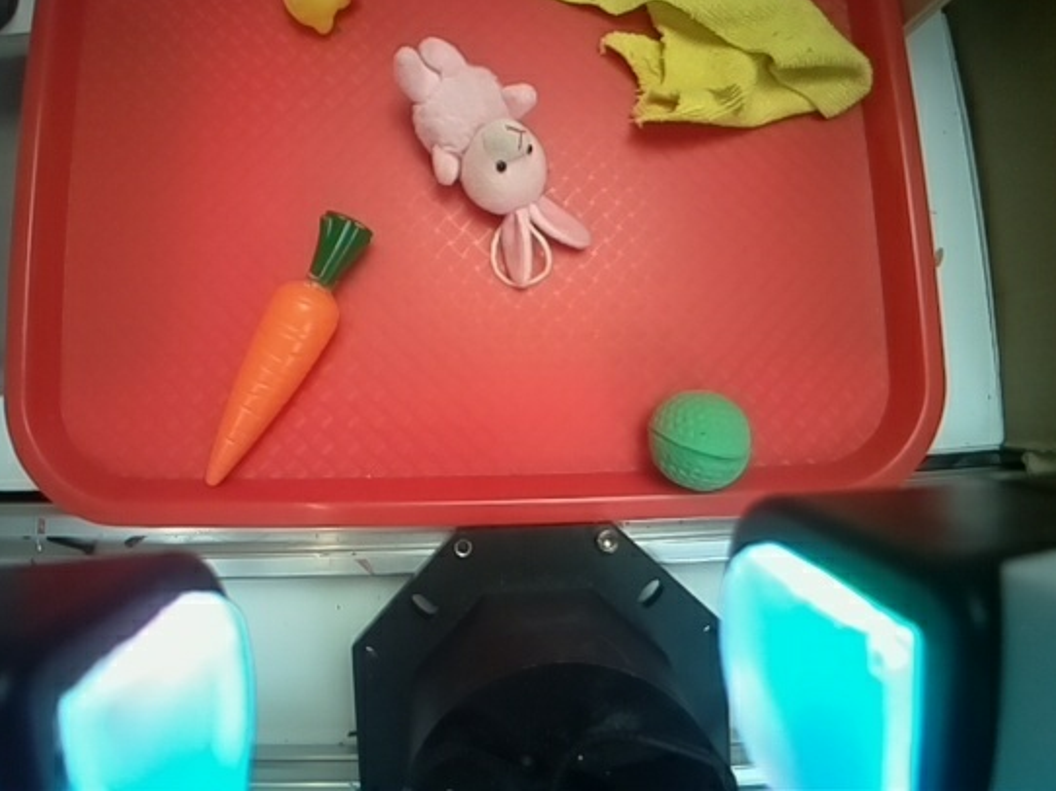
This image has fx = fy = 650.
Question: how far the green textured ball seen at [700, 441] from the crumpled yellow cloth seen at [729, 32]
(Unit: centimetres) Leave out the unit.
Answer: 19.0

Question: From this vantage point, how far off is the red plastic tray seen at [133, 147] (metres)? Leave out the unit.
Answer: 0.293

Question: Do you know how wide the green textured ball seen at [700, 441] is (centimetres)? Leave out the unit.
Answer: 4.1

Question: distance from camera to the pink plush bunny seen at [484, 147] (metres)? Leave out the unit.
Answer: 0.265

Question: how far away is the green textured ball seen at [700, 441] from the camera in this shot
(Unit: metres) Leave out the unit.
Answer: 0.264

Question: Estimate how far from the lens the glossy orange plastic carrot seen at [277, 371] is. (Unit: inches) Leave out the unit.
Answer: 10.6

